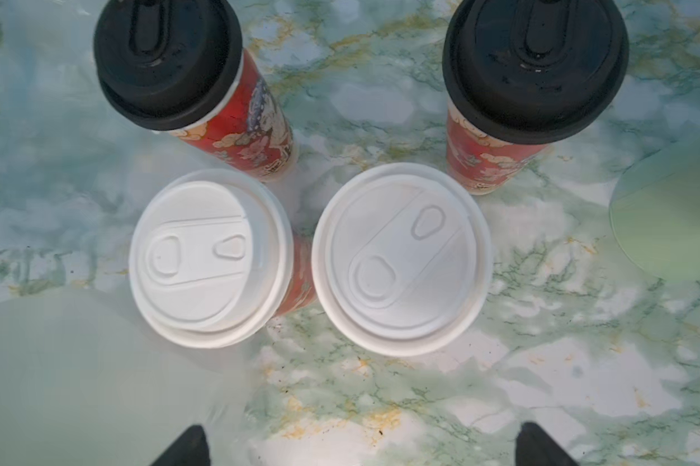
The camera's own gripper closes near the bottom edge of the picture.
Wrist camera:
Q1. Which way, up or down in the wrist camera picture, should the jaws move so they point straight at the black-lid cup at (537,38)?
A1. Camera frame says up.

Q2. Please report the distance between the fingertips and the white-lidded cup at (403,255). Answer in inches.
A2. That's about 3.7 inches.

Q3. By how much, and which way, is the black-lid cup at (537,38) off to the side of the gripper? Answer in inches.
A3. That's 3.4 inches right.

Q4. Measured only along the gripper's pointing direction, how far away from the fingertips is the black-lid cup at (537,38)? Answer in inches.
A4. Roughly 5.4 inches ahead of the tips.

